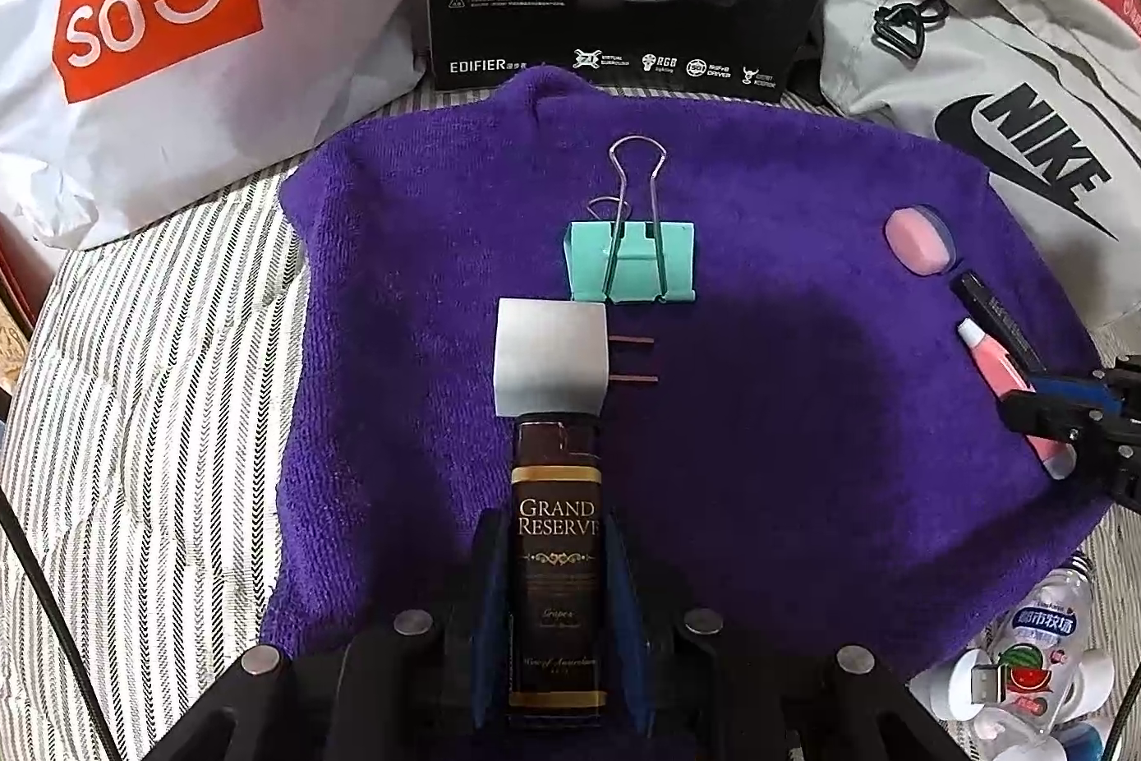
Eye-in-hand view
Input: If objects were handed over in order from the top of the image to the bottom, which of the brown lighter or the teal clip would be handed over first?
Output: the teal clip
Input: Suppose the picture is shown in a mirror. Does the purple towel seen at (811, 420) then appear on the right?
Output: no
